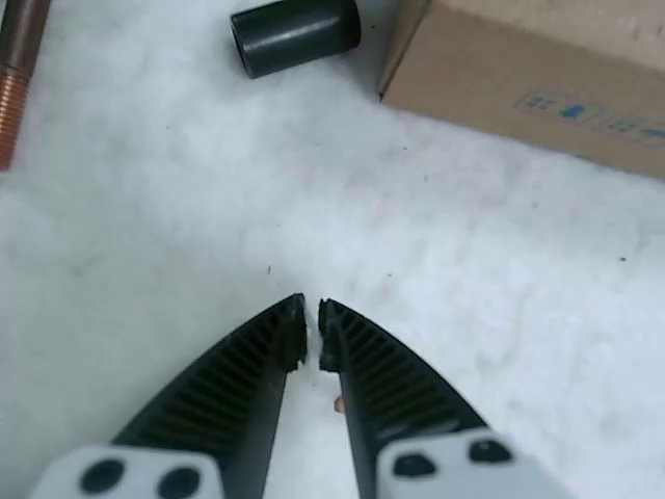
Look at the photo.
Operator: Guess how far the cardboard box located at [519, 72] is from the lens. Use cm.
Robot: That's 12.3 centimeters.
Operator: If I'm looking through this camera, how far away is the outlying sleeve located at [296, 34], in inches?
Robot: Roughly 5.6 inches.
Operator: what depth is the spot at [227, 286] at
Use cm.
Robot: Its depth is about 15.0 centimeters.
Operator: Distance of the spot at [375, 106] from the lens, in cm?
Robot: I'd say 16.1 centimeters.
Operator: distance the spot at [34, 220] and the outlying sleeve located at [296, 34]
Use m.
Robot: Approximately 0.098 meters.
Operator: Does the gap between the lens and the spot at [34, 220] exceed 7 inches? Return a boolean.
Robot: False
